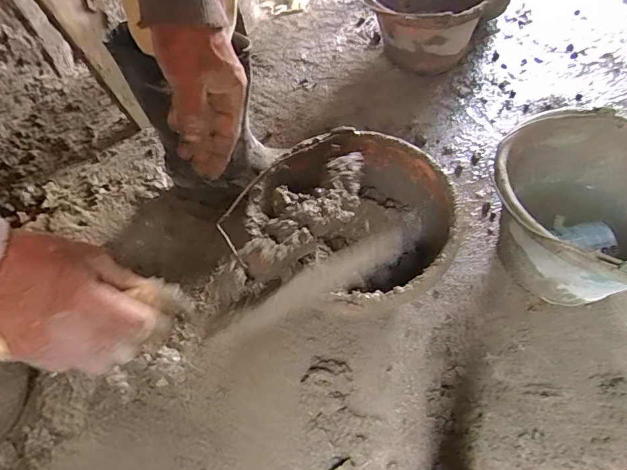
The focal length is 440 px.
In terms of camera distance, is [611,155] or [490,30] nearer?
[611,155]

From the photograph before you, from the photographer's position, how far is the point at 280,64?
897mm

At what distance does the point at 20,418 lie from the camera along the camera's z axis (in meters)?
0.55

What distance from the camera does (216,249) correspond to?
0.66 metres

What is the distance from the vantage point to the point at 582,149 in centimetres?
60.4

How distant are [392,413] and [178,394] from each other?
260 millimetres

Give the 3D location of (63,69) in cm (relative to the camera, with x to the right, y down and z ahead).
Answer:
(-46.0, -30.7, 86.1)

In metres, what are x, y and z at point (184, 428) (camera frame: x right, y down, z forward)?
(-0.151, 0.228, 0.535)

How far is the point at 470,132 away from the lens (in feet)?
2.56

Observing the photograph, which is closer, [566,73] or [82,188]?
[82,188]

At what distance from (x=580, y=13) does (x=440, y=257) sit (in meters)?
0.89

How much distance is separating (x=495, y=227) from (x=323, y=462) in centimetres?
41.4

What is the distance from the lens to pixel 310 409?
1.758 ft

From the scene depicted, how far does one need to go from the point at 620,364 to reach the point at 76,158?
877 millimetres

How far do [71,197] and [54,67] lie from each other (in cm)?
28.3

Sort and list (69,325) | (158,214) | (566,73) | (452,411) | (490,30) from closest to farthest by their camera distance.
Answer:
1. (69,325)
2. (452,411)
3. (158,214)
4. (566,73)
5. (490,30)

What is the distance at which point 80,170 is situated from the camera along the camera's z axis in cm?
76.1

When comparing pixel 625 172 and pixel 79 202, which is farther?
pixel 79 202

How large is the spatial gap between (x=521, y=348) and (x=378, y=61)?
0.61m

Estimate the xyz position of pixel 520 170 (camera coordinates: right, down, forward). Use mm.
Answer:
(299, -93, 615)

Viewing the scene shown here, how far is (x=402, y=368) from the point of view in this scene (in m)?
0.56

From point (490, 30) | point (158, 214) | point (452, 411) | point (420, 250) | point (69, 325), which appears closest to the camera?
point (69, 325)

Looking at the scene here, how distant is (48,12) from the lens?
2.113 feet
